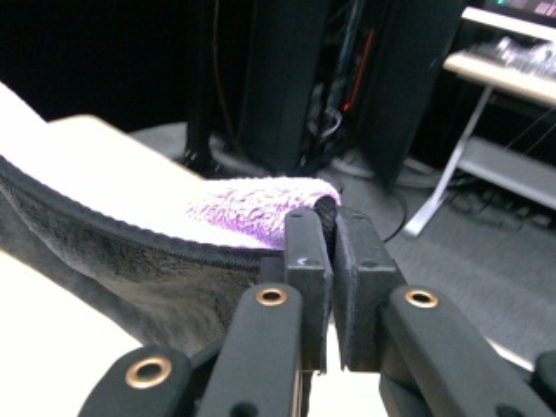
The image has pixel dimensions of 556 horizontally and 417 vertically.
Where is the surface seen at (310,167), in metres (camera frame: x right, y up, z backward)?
(0.171, 0.216, -1.996)

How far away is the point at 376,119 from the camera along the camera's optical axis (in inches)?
73.49

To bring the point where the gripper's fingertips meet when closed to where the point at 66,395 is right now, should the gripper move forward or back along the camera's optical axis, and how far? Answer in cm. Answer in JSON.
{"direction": "forward", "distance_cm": 18.2}

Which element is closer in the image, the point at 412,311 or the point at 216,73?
the point at 412,311

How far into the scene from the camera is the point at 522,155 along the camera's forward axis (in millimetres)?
1773

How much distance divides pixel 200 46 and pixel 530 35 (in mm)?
1309

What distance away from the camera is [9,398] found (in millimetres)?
287

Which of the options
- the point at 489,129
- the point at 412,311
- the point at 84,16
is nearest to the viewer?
the point at 412,311

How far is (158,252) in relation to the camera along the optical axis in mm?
122

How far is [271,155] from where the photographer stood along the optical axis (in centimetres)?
179.3

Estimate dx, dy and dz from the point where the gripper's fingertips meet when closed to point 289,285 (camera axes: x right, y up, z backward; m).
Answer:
(-0.009, -0.007, 0.034)

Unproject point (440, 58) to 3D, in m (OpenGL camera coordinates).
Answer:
(0.614, 0.568, -1.408)

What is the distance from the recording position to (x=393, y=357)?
0.07 metres

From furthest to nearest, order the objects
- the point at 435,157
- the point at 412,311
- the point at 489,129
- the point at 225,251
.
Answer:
1. the point at 435,157
2. the point at 489,129
3. the point at 225,251
4. the point at 412,311

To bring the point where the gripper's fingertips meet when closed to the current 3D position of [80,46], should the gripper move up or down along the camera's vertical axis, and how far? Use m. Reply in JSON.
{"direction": "up", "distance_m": 0.535}

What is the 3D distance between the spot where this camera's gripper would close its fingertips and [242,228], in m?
0.04

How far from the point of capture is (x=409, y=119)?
63.49 inches

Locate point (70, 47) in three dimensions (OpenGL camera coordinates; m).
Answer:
(-0.657, 0.510, -1.200)

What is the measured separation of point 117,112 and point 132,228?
58.93 inches

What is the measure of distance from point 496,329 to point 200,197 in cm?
150.4

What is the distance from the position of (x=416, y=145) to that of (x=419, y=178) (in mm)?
189

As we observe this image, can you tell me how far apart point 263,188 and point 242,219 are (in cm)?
1.7

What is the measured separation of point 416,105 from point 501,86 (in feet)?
1.06

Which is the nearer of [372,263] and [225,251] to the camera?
[372,263]

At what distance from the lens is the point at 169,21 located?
145.8cm

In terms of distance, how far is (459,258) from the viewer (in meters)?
1.64

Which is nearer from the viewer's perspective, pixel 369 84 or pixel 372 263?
pixel 372 263
